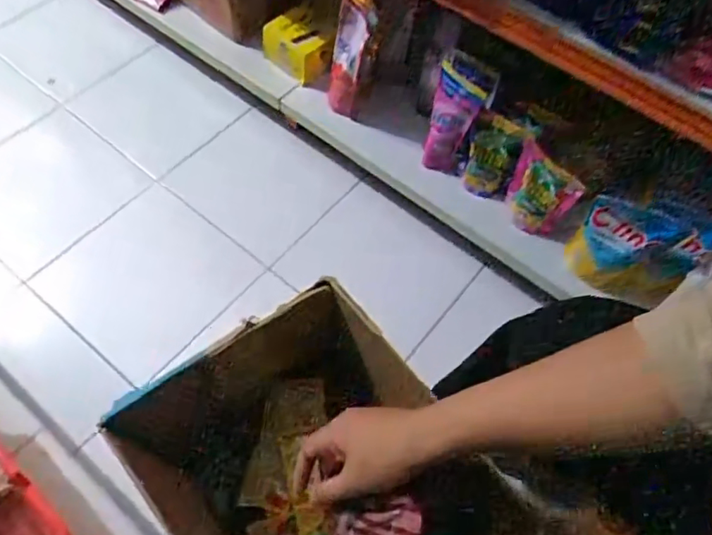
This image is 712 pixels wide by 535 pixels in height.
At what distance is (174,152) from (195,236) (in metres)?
0.506

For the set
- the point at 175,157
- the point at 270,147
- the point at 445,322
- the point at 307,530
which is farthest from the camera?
the point at 175,157

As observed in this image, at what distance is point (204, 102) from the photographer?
1.348 meters

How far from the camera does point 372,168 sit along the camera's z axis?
1028 millimetres

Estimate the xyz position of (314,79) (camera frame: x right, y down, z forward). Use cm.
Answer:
(-8.1, -36.4, 107.9)

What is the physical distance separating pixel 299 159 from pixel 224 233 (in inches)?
8.32

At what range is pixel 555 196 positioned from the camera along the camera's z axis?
829mm

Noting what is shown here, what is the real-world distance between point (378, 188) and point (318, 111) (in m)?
0.195

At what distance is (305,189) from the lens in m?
1.092

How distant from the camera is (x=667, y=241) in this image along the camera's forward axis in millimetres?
776

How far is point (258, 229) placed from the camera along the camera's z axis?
3.645 ft

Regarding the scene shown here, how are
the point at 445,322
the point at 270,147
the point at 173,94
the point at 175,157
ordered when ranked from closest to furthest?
the point at 445,322 → the point at 270,147 → the point at 173,94 → the point at 175,157

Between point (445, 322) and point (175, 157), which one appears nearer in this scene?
point (445, 322)

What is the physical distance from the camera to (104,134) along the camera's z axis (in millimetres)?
1478

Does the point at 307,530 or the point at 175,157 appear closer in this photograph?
the point at 307,530

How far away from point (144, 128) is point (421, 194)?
83.8 centimetres

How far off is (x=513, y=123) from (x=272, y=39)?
0.491 metres

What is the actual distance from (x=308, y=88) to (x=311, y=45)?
7.8 cm

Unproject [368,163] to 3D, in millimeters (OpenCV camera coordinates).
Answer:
(23, -192, 1027)

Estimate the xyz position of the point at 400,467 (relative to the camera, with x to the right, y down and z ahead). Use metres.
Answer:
(0.034, 0.155, 0.432)

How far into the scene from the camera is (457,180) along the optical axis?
98.0 centimetres

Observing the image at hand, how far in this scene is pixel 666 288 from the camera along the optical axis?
853mm

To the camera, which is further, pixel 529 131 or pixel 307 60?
pixel 307 60
